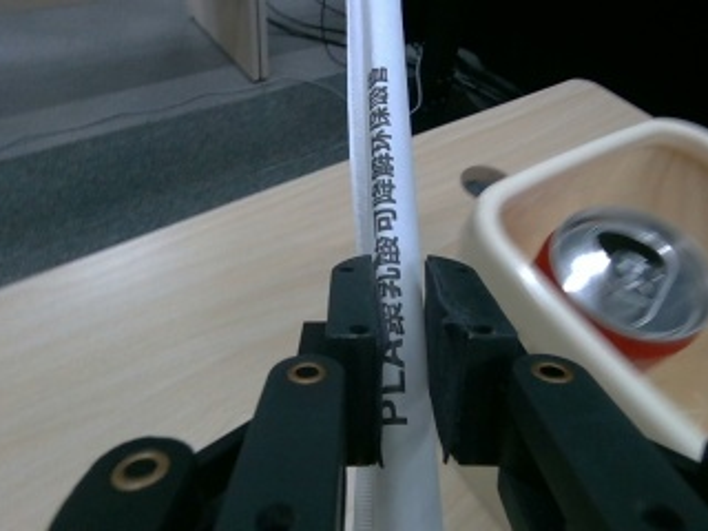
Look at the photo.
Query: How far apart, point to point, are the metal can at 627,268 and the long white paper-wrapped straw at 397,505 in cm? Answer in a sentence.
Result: A straight line from the metal can at 627,268 to the long white paper-wrapped straw at 397,505 would be 12.0 cm long.
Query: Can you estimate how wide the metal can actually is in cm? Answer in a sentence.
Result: The metal can is roughly 5.3 cm across.
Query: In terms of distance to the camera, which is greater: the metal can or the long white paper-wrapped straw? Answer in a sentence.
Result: Between the metal can and the long white paper-wrapped straw, the object deeper in the scene is the metal can.
